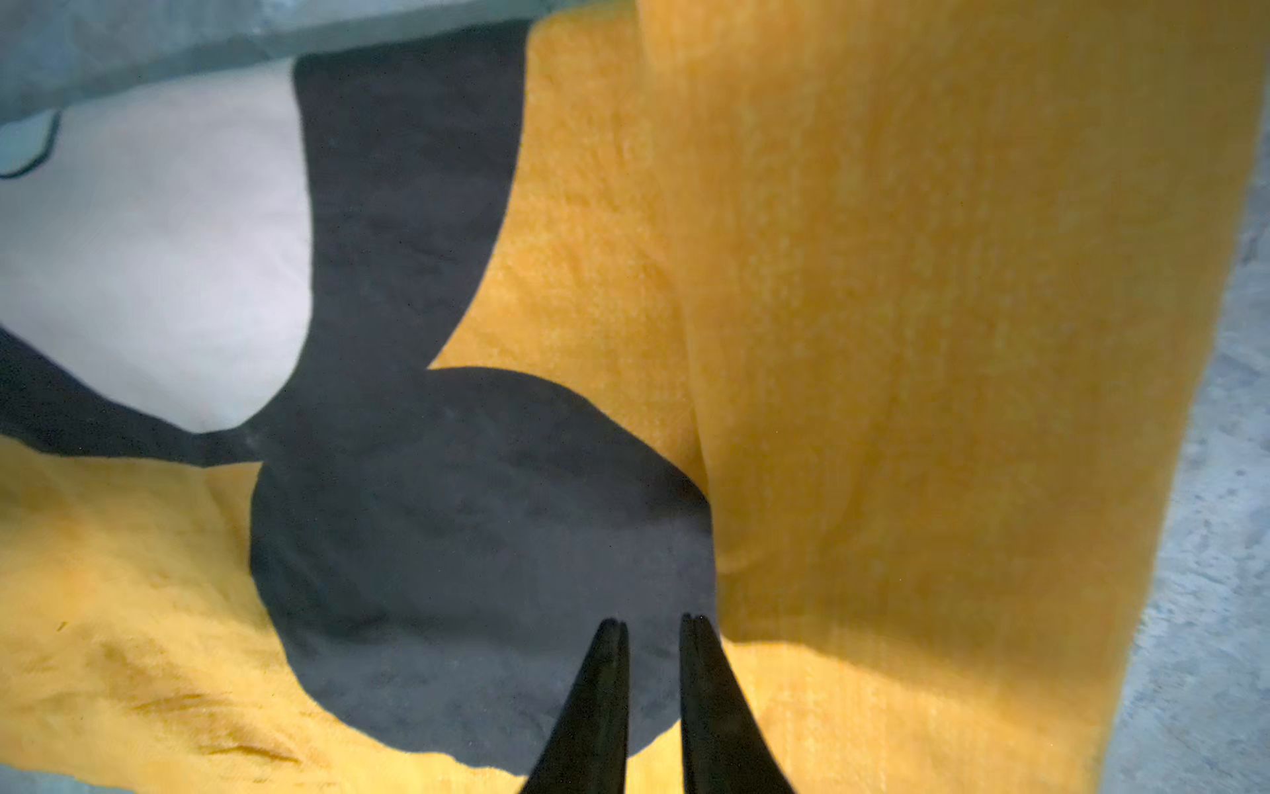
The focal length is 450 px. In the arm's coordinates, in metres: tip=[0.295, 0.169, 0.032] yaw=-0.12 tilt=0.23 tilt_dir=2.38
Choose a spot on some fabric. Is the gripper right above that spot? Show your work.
Fabric: pixel (500, 335)
Spot straight below the gripper: (662, 559)
Gap right in the image ≈ -0.040 m
Gap up in the image ≈ 0.057 m
Image right, in the arm's axes = (cos(yaw), sin(yaw)) = (cos(-0.12), sin(-0.12)) = (0.993, -0.120)
Image up, in the arm's axes = (-sin(yaw), cos(yaw)) = (0.120, 0.993)
Move = gap right · image right + gap up · image up = -0.040 · (0.993, -0.120) + 0.057 · (0.120, 0.993) = (-0.033, 0.061) m
New position = tip + move = (0.295, 0.169) + (-0.033, 0.061) = (0.262, 0.230) m
Length of the move = √((-0.033)² + 0.061²) = 0.069 m
Lined up (within 0.02 m)? 0.069 ≥ 0.02, so no
